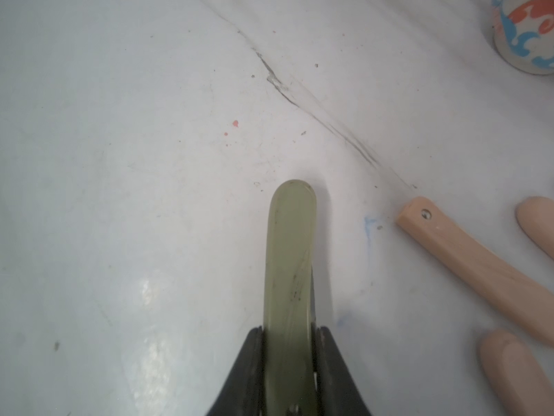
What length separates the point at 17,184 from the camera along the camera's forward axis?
14.3 centimetres

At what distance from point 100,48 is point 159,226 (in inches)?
5.59

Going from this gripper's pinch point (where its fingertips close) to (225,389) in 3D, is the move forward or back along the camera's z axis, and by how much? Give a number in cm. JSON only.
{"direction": "back", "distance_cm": 3.0}

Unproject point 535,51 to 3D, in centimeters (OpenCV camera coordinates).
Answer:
(16.7, -9.4, 14.0)

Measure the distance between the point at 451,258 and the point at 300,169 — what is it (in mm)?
94

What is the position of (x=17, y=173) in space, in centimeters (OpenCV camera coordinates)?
(-15.2, -1.9, 14.5)

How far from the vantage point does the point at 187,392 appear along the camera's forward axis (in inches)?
4.26

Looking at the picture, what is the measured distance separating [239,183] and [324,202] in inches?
2.02

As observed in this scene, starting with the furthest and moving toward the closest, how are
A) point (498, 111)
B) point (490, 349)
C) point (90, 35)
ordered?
point (90, 35)
point (498, 111)
point (490, 349)

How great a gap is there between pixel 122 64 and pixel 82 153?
2.73 inches

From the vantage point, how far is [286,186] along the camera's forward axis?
116mm

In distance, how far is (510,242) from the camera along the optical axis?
12.7 cm

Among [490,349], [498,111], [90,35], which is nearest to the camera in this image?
[490,349]

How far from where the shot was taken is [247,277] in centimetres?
12.4

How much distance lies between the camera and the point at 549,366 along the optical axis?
10.7 centimetres

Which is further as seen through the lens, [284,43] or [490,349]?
[284,43]

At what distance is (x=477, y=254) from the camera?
11.7 centimetres

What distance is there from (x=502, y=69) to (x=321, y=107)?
0.481 feet

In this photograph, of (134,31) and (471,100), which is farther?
(134,31)

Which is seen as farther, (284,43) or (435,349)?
(284,43)

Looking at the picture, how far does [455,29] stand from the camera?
0.597ft

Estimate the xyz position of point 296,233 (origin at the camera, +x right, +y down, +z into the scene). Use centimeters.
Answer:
(0.9, 1.1, 10.5)

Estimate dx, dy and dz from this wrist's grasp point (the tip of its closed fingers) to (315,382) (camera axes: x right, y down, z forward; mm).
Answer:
(8, 7, -13)

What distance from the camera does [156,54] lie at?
6.92 inches

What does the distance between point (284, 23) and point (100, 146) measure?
0.515ft

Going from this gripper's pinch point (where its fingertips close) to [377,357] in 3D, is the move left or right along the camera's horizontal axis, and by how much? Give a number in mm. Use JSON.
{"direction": "right", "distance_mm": 43}

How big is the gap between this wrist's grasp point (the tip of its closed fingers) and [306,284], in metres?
0.022
